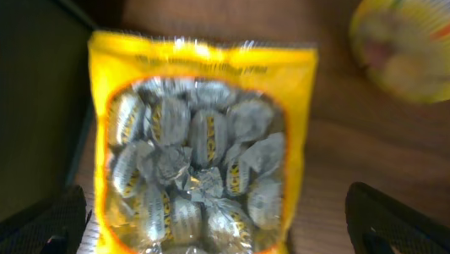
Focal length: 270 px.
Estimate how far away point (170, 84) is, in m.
0.116
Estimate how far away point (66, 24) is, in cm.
11.0
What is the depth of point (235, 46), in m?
0.144
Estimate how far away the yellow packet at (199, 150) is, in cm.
11.9
